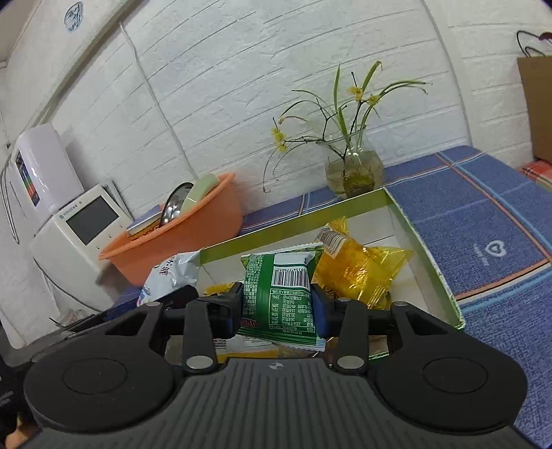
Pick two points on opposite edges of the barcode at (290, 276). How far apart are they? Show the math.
Real span ≈ 1.8 cm
Opposite edges: (273, 275), (308, 278)
Span in pixels = √((308 − 273)² + (278 − 275)²) = 35 px
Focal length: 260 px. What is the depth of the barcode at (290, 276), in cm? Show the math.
Depth = focal length × real span / span in pixels = 260 × 1.8 / 35 = 13.4 cm
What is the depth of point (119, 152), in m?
0.637
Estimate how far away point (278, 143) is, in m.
0.485
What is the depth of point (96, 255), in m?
0.569
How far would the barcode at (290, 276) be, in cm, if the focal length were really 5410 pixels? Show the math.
Depth = focal length × real span / span in pixels = 5410 × 1.8 / 35 = 278.2 cm
